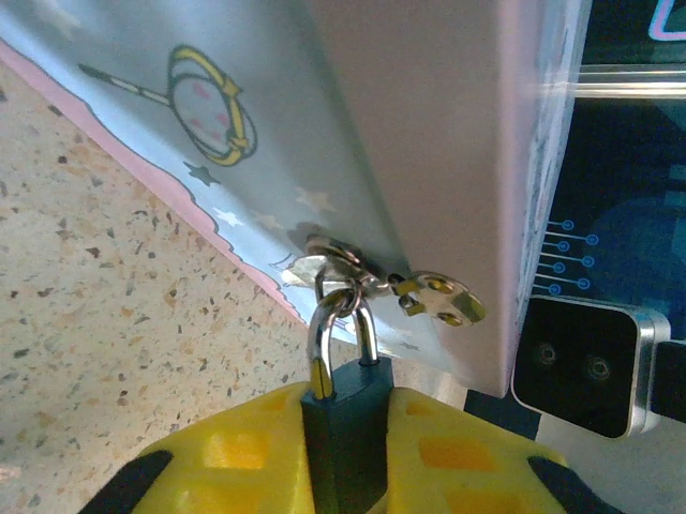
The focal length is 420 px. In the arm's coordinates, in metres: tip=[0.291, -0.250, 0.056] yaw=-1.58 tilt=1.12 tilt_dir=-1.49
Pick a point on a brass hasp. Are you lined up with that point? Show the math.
Brass hasp: at (440, 301)
Where the gripper would land, going straight down: (197, 355)
Error right in the picture ~ 0.010 m
Error up in the picture ~ 0.027 m
Picture right, in the arm's axes = (cos(yaw), sin(yaw)) = (cos(-1.58), sin(-1.58)) = (-0.009, -1.000)
Picture up, in the arm's axes = (-sin(yaw), cos(yaw)) = (1.000, -0.009)
Move = error right * picture right + error up * picture up = 0.010 * (-0.009, -1.000) + 0.027 * (1.000, -0.009) = (0.027, -0.010) m
Goal = tip + move = (0.291, -0.250) + (0.027, -0.010) = (0.318, -0.260) m
Length of the move = sqrt(0.027**2 + (-0.010)**2) = 0.029 m
Lined up (within 0.02 m)? 0.029 >= 0.02, so no
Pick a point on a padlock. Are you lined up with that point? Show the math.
Padlock: at (341, 434)
Where the gripper would land, going straight down: (197, 355)
Error right in the picture ~ -0.012 m (measured parallel to the ground, though from here the point appears right of the landing spot)
Error up in the picture ~ 0.007 m (measured parallel to the ground, though from here the point appears below the landing spot)
Picture right, in the arm's axes = (cos(yaw), sin(yaw)) = (cos(-1.58), sin(-1.58)) = (-0.009, -1.000)
Picture up, in the arm's axes = (-sin(yaw), cos(yaw)) = (1.000, -0.009)
Move = error right * picture right + error up * picture up = -0.012 * (-0.009, -1.000) + 0.007 * (1.000, -0.009) = (0.007, 0.012) m
Goal = tip + move = (0.291, -0.250) + (0.007, 0.012) = (0.298, -0.238) m
Length of the move = sqrt(0.007**2 + 0.012**2) = 0.014 m
Lined up (within 0.02 m)? 0.014 < 0.02, so yes
